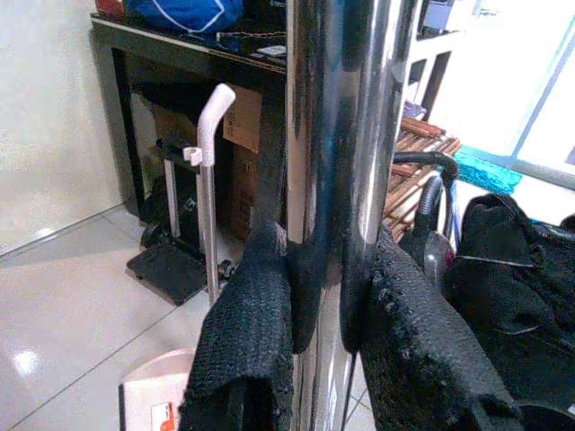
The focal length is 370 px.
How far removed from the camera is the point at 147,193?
1.324 meters

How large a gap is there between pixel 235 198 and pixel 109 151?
49.3 cm

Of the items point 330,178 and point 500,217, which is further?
point 500,217

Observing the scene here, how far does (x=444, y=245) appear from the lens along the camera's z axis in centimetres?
92.8

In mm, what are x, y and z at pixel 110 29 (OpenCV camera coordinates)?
(-479, -493, 975)

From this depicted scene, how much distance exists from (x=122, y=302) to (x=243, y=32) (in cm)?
82.0

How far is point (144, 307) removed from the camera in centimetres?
101.0

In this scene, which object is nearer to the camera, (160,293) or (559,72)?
(160,293)

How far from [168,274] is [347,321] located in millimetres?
1064

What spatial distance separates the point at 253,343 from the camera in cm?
5.7

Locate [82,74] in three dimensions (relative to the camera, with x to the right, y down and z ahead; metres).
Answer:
(-0.627, -0.416, 1.104)

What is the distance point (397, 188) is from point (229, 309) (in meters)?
0.815

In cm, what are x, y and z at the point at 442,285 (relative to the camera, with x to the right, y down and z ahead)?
(39.2, 18.8, 89.9)

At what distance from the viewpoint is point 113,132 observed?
1222 mm

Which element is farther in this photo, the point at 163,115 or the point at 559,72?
the point at 559,72

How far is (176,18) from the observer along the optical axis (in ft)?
2.895

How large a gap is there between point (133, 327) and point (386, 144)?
103.9cm

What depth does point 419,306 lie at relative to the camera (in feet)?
0.212

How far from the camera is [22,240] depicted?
1155 millimetres

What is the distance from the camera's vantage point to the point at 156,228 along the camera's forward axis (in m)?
1.172

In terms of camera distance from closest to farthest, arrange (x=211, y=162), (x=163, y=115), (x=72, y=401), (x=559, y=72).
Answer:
(x=211, y=162) → (x=72, y=401) → (x=163, y=115) → (x=559, y=72)

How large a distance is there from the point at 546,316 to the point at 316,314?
886 mm

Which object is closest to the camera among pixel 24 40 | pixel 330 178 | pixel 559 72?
pixel 330 178
